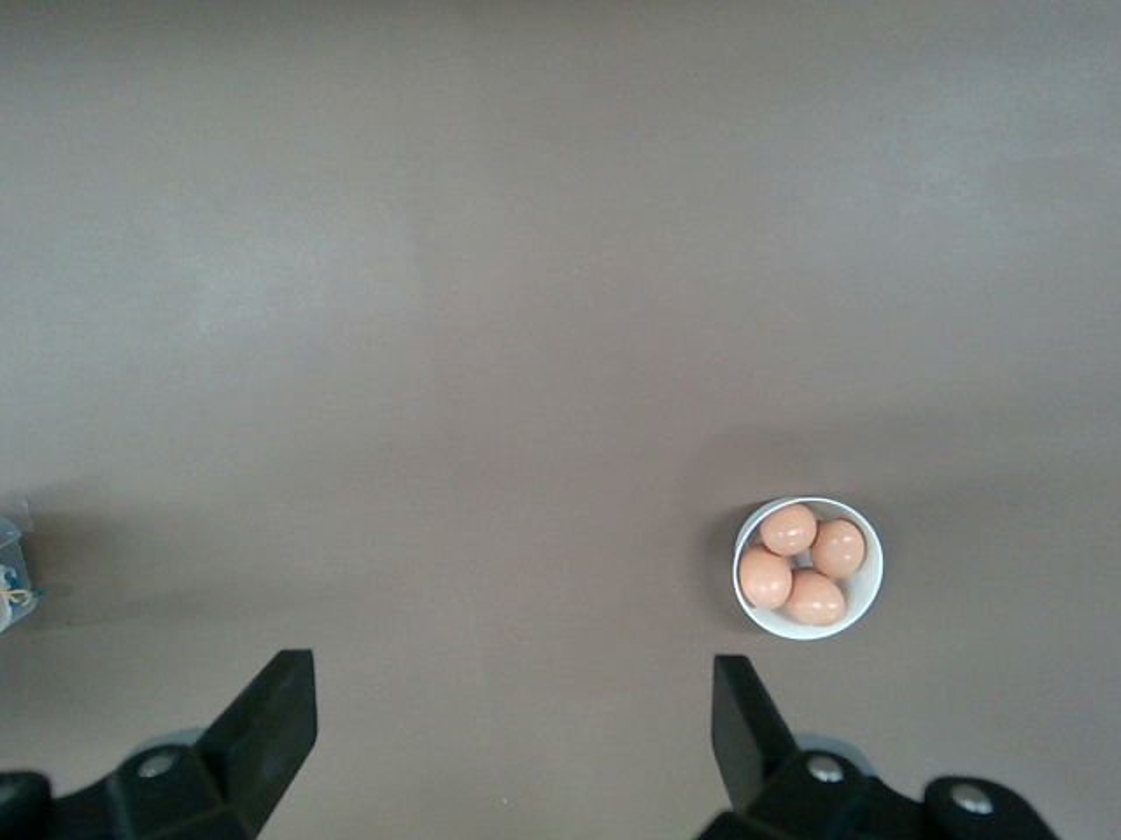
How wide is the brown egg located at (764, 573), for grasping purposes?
1.5 inches.
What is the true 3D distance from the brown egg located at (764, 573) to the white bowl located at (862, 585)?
3.3 inches.
